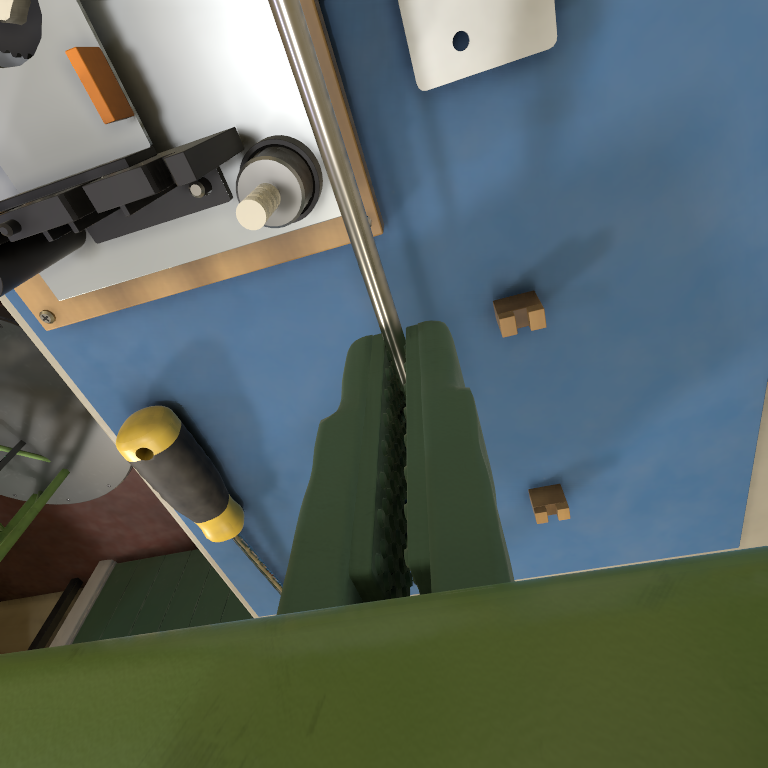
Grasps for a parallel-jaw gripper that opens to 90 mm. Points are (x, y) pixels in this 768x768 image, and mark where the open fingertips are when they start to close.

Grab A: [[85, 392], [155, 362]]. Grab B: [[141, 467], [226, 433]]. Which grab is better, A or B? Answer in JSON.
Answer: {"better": "B", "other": "misses"}

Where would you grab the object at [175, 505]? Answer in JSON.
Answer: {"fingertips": [[114, 427], [228, 451]]}

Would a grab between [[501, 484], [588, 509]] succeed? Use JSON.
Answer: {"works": true}

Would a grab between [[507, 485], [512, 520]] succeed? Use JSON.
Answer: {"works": false, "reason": "misses"}

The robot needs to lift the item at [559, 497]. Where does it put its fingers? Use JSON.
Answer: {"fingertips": [[535, 472], [556, 519]]}

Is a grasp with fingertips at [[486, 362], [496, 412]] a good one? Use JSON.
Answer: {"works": false, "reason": "misses"}

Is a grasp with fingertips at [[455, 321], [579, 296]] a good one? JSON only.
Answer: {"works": true}

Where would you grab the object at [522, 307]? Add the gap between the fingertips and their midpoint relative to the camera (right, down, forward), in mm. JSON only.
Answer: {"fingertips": [[510, 276], [521, 337]], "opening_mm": 33, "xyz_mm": [63, -36, 234]}

